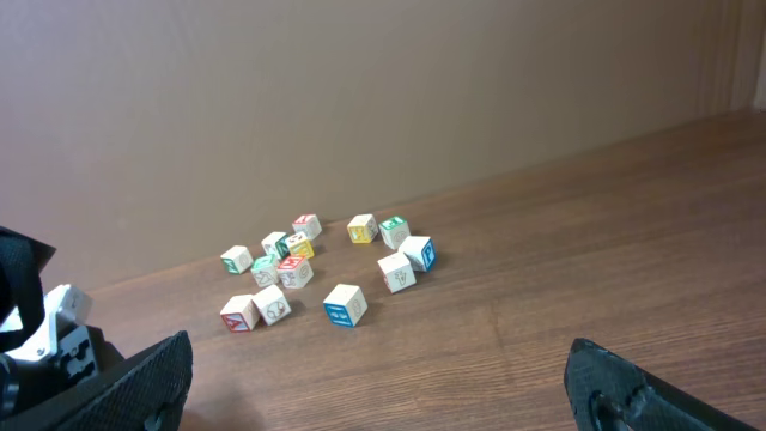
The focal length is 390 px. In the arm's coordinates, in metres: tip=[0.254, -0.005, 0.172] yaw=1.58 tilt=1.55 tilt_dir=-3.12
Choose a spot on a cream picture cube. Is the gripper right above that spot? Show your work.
Cream picture cube: at (344, 301)
Going straight down, the gripper lands: below the image
Gap right in the image ≈ -0.085 m
Gap up in the image ≈ 0.242 m
Image right, in the arm's axes = (cos(yaw), sin(yaw)) = (cos(1.58), sin(1.58)) = (-0.009, 1.000)
Image up, in the arm's axes = (-sin(yaw), cos(yaw)) = (-1.000, -0.009)
Move = gap right × image right + gap up × image up = -0.085 × (-0.009, 1.000) + 0.242 × (-1.000, -0.009) = (-0.241, -0.087) m
Goal = tip + move = (0.254, -0.005) + (-0.241, -0.087) = (0.013, -0.092) m
Length of the move = √((-0.241)² + (-0.087)²) = 0.256 m
Lined up (within 0.02 m)? 0.256 ≥ 0.02, so no
